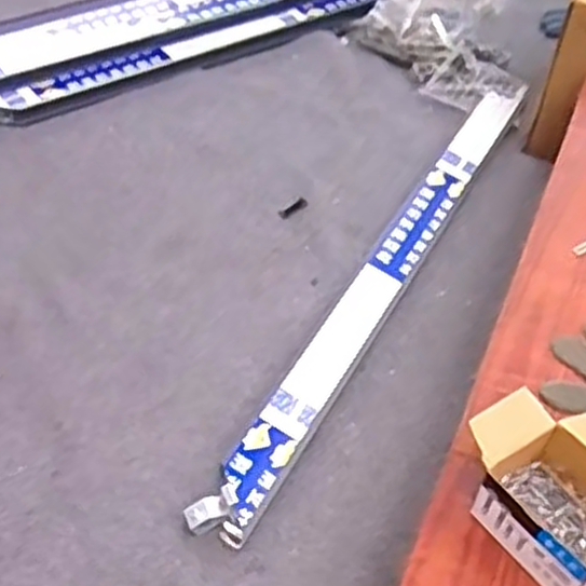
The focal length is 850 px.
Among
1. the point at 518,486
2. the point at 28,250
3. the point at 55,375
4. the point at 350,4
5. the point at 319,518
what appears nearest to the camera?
the point at 518,486

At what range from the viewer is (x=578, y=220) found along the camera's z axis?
99.0cm

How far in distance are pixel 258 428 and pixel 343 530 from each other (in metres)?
0.141

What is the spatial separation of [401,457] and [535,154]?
641mm

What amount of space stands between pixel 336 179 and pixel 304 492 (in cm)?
54.2

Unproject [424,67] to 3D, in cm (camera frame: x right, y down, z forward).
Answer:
(22.5, -38.3, 150.9)

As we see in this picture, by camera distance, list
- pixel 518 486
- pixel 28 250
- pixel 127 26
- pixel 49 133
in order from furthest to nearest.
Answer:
pixel 127 26 > pixel 49 133 > pixel 28 250 > pixel 518 486

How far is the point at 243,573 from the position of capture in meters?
0.841

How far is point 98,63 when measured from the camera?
1433 mm

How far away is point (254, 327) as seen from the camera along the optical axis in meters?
1.080

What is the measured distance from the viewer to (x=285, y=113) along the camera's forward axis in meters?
1.420

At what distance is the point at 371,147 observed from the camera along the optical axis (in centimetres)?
135.8

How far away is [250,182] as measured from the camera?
4.185 ft

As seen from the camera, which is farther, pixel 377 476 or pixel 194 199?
pixel 194 199

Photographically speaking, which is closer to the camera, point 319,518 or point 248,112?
point 319,518

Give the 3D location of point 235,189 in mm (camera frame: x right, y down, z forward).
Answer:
(-84, -150, 1265)

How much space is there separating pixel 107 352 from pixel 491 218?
589 millimetres

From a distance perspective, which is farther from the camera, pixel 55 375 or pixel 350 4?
pixel 350 4

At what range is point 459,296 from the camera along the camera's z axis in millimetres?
1135

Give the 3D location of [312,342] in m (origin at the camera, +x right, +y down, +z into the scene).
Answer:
(0.023, 0.059, 1.003)

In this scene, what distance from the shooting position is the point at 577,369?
0.836 meters

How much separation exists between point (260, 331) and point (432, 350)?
217mm

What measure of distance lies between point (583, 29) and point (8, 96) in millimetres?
853
